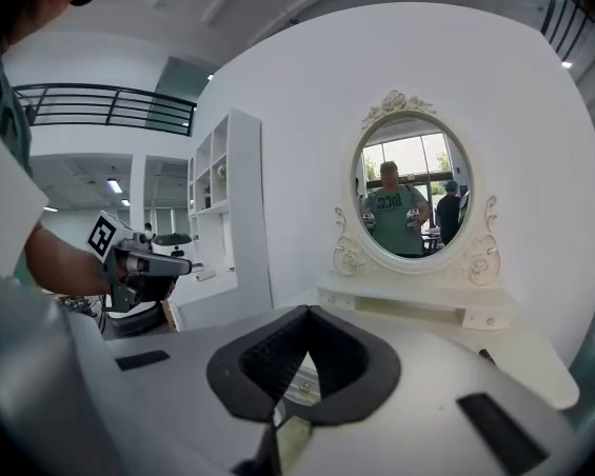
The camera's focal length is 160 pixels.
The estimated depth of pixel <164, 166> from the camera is 2.53 m.
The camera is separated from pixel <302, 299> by 0.74 m.
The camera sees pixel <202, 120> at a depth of 2.00 m.
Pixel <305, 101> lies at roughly 0.73 m from the camera.
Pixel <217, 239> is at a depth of 1.52 m.
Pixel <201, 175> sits 1.21 m from the camera.
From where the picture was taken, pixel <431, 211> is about 0.47 m away.
